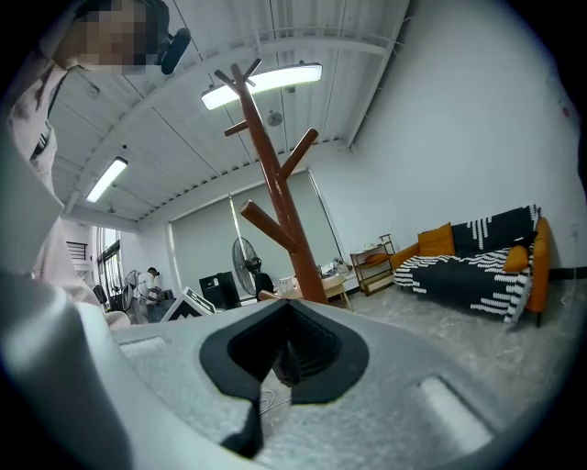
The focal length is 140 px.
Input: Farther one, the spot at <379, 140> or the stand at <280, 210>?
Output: The spot at <379, 140> is farther.
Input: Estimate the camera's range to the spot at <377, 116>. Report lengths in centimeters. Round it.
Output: It's 155 cm away.
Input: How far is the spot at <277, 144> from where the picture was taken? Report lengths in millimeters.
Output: Close to 2214 mm.
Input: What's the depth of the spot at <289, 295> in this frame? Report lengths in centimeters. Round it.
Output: Somewhere near 198 cm.
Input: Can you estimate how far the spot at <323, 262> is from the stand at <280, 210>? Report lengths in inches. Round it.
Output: The distance is about 95 in.
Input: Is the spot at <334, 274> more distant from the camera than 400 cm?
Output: no
